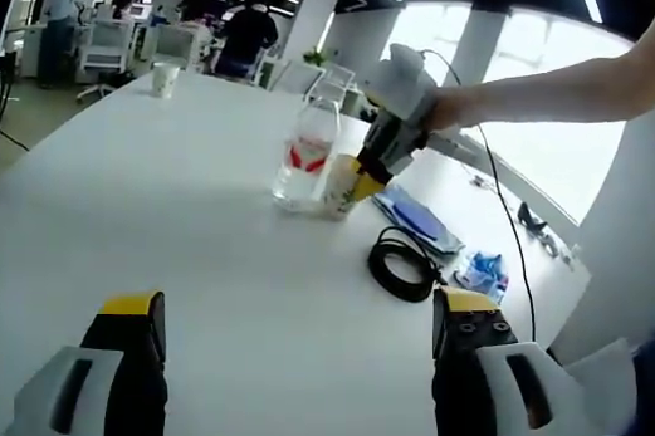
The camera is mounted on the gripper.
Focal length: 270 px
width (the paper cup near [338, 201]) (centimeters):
4.3
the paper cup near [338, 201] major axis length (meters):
0.094
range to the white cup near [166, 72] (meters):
0.568
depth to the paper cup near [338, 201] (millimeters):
374
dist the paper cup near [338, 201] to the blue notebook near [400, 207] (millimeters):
171
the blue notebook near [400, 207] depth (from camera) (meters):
0.472
